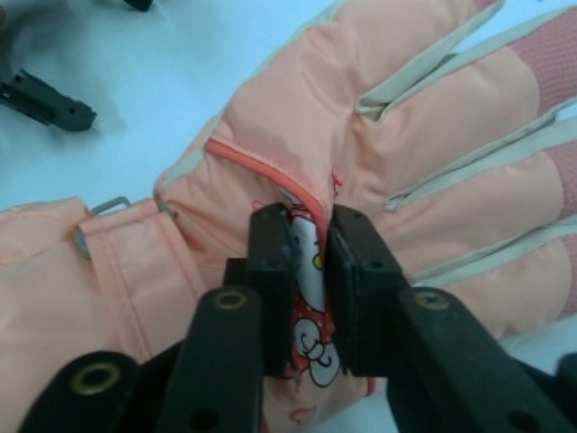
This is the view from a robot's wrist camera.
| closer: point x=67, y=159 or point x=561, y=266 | Point x=561, y=266. |
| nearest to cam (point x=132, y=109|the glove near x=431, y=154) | The glove near x=431, y=154. |
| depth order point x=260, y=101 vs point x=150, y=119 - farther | Point x=150, y=119. |
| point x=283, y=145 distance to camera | 101 mm. |
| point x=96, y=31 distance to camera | 243 mm. |
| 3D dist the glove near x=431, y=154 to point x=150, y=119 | 160 mm. |
